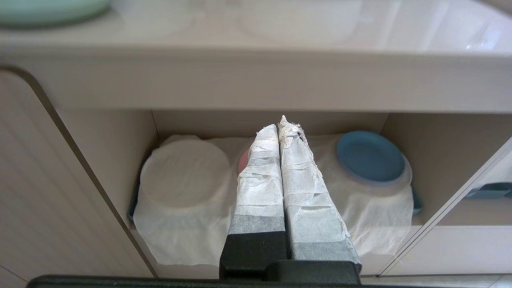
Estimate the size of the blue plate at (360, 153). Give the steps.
Actual span ≈ 18.7 cm
Edges: (338, 142), (401, 173)
Span in the image = √((401 - 338)² + (173 - 142)²) = 70 px
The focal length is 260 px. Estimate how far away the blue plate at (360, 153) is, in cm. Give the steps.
Depth = focal length × actual span / span in the image = 260 × 18.7 / 70 = 69.5 cm
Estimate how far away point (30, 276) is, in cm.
75.5
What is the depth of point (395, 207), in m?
0.67
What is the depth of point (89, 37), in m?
0.32
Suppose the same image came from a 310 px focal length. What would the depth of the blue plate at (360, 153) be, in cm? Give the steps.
Depth = focal length × actual span / span in the image = 310 × 18.7 / 70 = 82.8 cm
